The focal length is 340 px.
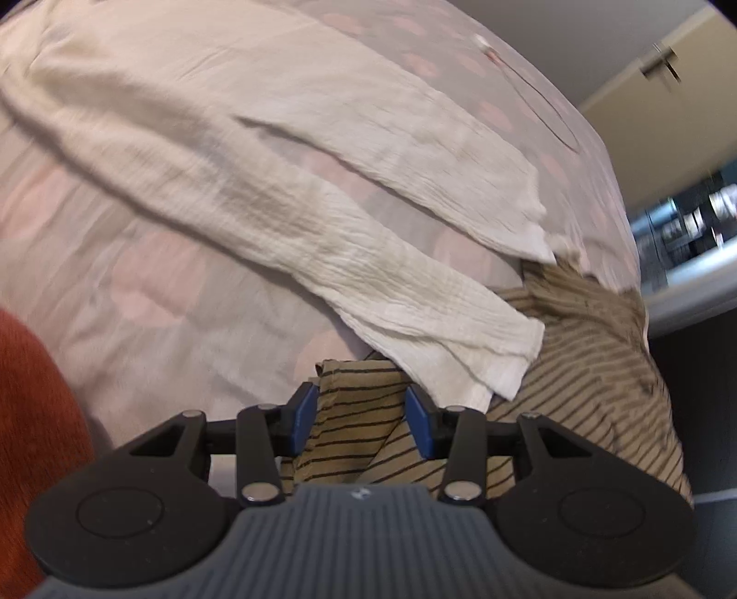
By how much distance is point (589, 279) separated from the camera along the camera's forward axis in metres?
0.437

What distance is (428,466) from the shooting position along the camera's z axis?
0.227 metres

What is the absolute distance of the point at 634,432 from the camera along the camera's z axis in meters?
0.219

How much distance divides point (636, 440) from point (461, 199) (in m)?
0.311

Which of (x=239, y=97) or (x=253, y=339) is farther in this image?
(x=239, y=97)

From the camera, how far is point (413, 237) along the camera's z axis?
1.035ft

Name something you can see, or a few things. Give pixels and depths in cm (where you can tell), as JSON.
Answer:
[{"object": "pink-dotted sheet", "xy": [138, 286], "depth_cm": 20.0}, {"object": "orange-red fabric", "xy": [32, 415]}]

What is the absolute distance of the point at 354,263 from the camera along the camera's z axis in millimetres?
246

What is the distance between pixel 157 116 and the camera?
0.755ft

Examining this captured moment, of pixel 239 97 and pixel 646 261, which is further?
pixel 646 261

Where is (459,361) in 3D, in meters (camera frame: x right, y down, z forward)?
(0.075, 0.040, 0.261)

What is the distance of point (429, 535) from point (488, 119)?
1.922 ft

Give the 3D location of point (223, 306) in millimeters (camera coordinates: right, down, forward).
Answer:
(-95, -2, 223)

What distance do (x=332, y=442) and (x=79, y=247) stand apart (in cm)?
22.9

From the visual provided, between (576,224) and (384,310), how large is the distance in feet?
1.464

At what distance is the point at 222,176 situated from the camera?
0.235 meters

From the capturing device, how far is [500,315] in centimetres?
28.2
